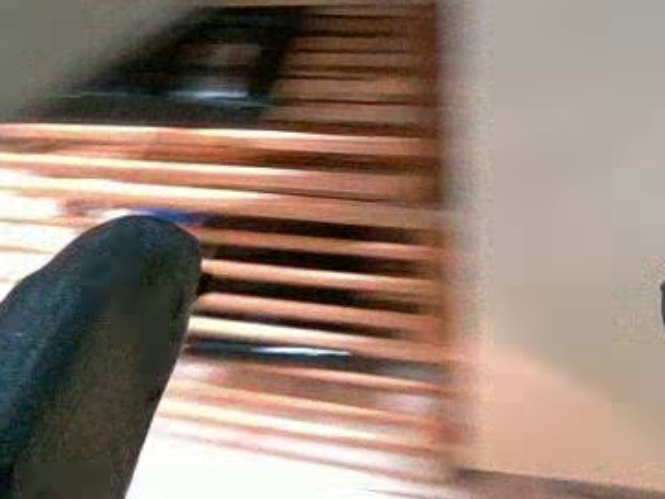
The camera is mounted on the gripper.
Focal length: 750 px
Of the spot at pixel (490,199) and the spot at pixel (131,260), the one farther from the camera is the spot at pixel (490,199).
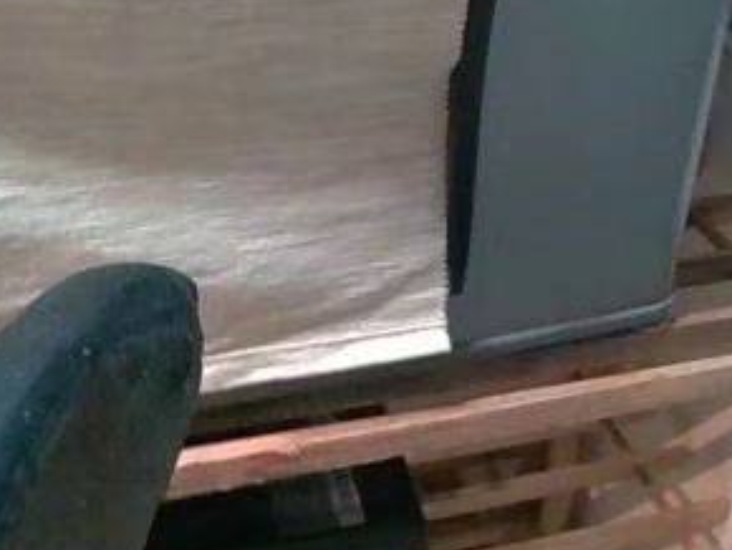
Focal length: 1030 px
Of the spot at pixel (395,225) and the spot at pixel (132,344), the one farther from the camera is the spot at pixel (395,225).
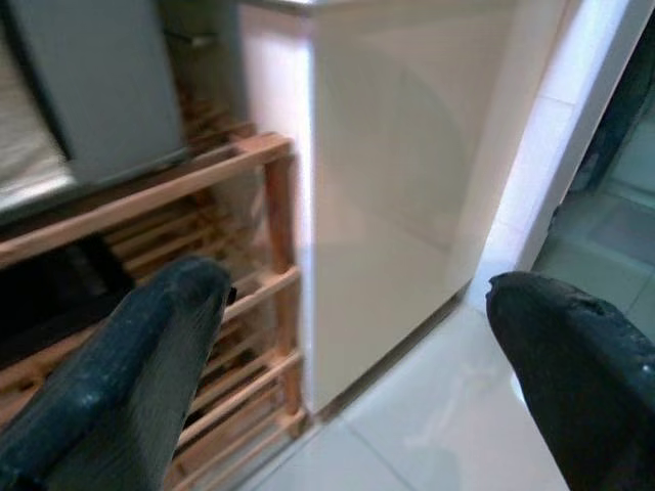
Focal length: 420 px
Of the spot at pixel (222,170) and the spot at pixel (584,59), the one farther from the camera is the spot at pixel (584,59).
